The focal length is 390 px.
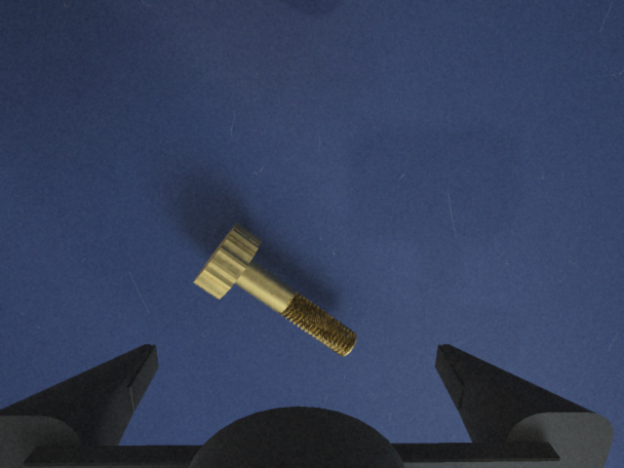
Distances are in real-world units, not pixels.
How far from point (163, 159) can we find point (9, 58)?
0.085 meters

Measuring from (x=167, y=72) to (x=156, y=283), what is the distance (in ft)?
0.383

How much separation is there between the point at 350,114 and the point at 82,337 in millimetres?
210

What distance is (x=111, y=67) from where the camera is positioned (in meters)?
0.193

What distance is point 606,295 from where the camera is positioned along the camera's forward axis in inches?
9.22

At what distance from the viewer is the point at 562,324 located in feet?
0.789

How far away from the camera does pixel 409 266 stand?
228 mm

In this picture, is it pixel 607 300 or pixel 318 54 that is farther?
pixel 607 300

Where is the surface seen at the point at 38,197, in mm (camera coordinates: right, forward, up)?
(-150, 214, 20)

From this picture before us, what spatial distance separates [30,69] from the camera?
19.3cm

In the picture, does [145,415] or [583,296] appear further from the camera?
[145,415]

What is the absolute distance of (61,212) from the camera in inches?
8.52

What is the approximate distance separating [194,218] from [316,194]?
0.227ft

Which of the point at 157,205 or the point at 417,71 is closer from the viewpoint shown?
the point at 417,71

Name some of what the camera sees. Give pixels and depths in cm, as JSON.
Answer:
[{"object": "bolt", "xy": [269, 290], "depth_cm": 20.3}]

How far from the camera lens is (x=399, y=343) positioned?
0.245m

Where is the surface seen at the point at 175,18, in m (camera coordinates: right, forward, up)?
(-0.065, 0.186, 0.103)

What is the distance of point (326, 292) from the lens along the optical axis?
23.3cm
